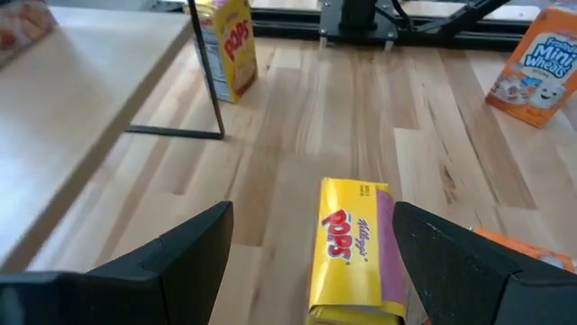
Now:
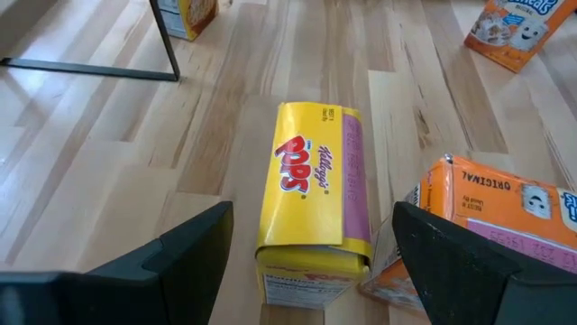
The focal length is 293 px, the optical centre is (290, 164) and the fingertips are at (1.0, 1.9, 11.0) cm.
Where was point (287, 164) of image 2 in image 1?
[332, 234]
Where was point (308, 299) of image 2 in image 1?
out of view
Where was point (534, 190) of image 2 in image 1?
[551, 261]
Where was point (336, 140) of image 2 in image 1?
[372, 213]
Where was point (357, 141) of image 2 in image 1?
[389, 213]
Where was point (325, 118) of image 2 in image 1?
[362, 194]
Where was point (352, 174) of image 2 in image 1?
[387, 243]
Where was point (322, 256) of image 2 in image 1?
[366, 316]
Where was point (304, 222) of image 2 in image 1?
[349, 286]
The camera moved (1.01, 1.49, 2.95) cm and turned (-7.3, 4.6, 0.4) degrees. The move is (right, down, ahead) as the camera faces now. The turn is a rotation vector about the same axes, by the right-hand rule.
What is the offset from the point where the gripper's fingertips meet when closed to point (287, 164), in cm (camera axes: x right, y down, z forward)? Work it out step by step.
Match in image 1: (332, 234)
Lens distortion: small
Without the rotation = (332, 234) rotated by (7.3, -4.6, -0.4) degrees = (308, 195)
Disparity in y = 195 - 164 = 31 px
Pixels from centre = 195 - 164 = 31 px
Depth = (focal length * move down - pixels from centre * move ahead) / disparity = (293 * 1.49 - 31 * 2.95) / 31 = (436.57 - 91.45) / 31 = 345.12 / 31 = 11.1 cm
Right of the camera = (x - centre x) * depth / focal length = (287 - 290) * 11.1 / 293 = -0.1 cm
Down from the camera = (y - centre y) * depth / focal length = (164 - 164) * 11.1 / 293 = 0.0 cm
From the fingertips = (right, down, depth) - fingertips = (-0.1, 0.0, 11.1) - (1.0, 1.9, 11.0) = (-1.1, -1.9, 0.1) cm
Between the fingers? maybe
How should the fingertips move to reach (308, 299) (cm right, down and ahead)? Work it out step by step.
Match in image 1: out of view, so can't triangulate
Depth ~ 16.3 cm
Right of the camera = (x - centre x) * depth / focal length = (308 - 290) * 16.3 / 293 = 1.0 cm
Down from the camera = (y - centre y) * depth / focal length = (299 - 164) * 16.3 / 293 = 7.5 cm
From the fingertips = (right, down, depth) - fingertips = (1.0, 7.5, 16.3) - (1.0, 1.9, 11.0) = (0.0, 5.6, 5.3) cm
Between the fingers? no
